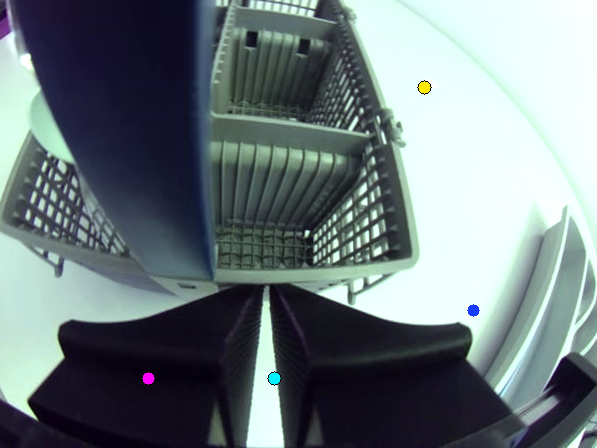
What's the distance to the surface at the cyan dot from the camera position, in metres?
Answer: 0.169
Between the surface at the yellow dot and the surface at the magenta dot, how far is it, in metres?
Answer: 0.422
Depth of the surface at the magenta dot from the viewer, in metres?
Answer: 0.040
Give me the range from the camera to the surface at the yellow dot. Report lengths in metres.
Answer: 0.337
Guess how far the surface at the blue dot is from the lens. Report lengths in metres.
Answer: 0.227
